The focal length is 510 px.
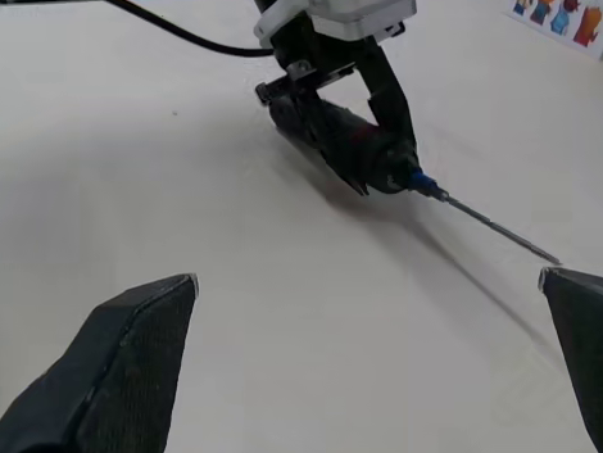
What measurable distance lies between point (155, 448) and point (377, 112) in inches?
10.36

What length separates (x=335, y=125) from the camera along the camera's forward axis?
1.085 feet

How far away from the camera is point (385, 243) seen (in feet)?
1.048

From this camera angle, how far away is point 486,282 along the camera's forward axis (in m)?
0.297

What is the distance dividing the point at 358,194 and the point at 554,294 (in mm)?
262

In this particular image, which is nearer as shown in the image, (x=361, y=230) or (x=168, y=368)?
(x=168, y=368)

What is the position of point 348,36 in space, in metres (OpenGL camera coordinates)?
(0.025, 0.099, -0.268)

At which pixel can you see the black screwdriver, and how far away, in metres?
(344, 145), 0.325 metres

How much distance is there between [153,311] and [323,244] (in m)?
0.237

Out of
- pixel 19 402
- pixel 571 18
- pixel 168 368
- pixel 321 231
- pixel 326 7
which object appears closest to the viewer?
pixel 19 402

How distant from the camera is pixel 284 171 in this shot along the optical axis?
14.70 inches

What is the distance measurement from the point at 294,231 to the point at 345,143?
0.213 feet

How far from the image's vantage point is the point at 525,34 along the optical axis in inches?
24.87

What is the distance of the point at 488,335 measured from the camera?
0.876ft

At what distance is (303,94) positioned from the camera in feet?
1.078

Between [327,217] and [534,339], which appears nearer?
[534,339]

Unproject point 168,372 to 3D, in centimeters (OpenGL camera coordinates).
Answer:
(-2.3, -2.5, -8.7)

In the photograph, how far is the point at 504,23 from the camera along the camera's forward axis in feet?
2.159
